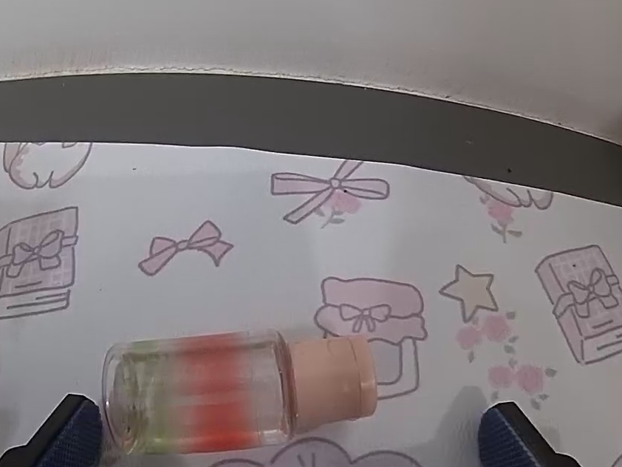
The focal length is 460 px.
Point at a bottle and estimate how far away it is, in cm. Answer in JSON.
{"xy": [226, 391], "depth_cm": 9.5}
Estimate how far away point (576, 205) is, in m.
0.152
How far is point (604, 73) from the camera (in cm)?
14.8
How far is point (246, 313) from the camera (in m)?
0.128
